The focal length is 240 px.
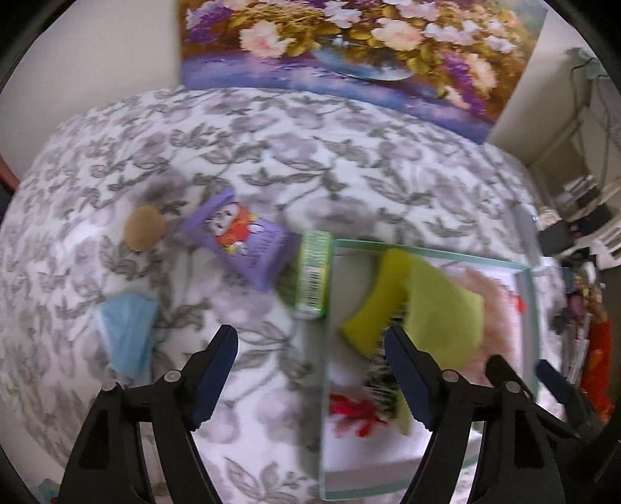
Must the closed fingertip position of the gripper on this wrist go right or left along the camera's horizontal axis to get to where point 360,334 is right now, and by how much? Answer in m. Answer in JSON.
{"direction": "right", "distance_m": 0.041}

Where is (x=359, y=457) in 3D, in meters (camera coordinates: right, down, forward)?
(0.046, 0.177, 0.164)

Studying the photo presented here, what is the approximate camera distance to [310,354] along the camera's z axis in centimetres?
19.7

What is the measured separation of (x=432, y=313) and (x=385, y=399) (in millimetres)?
66

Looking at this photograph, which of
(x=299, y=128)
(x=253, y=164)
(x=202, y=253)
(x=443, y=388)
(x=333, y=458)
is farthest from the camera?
(x=299, y=128)

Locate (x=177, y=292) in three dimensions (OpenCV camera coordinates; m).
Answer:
(-0.125, 0.024, 0.201)

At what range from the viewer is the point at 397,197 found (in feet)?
0.867

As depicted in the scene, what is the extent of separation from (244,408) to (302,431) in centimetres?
5.5

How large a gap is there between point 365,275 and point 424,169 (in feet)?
0.630

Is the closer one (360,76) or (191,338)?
(191,338)

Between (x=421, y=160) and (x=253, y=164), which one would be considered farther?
(x=421, y=160)

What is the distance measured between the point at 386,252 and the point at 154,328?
227mm

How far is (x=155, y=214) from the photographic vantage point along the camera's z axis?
21.1 centimetres

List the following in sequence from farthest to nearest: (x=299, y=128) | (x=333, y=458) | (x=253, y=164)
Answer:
(x=299, y=128) > (x=253, y=164) > (x=333, y=458)

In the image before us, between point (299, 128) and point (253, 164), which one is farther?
point (299, 128)

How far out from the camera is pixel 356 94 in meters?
0.323

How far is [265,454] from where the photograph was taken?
0.160 metres

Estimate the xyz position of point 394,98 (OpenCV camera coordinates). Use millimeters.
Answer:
(147, -289, 316)

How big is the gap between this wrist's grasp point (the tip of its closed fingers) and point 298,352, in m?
0.078

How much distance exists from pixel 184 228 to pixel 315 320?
0.146 metres

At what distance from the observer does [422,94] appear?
0.971 ft

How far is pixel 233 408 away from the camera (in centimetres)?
17.3

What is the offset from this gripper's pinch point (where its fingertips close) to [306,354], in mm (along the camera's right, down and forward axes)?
(-2, 42, 66)

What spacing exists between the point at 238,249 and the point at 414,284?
145 mm

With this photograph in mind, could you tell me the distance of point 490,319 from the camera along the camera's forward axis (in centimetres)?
16.4

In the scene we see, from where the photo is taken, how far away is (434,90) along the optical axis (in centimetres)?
28.2

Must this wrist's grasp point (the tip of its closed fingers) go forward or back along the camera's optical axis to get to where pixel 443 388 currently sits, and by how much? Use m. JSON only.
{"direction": "back", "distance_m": 0.063}
